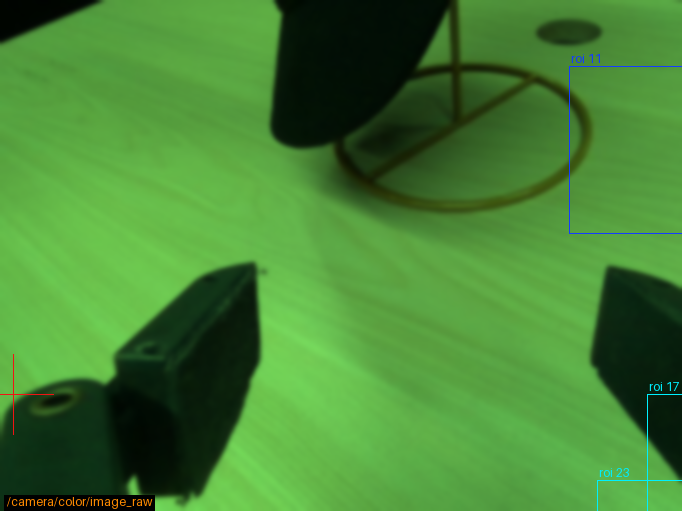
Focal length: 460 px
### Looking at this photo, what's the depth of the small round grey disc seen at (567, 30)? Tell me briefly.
The camera is 0.355 metres from the small round grey disc seen at (567, 30).

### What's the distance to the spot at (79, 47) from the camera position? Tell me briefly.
0.513 metres, roughly.

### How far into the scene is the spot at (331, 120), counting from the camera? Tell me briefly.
Close to 0.184 metres.

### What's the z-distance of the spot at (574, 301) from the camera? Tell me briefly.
I'd estimate 0.192 metres.

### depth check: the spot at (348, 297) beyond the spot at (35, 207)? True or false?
False.

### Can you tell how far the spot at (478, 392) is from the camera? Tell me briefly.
I'd estimate 0.174 metres.

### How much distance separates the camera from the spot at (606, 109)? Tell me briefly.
About 0.277 metres from the camera.

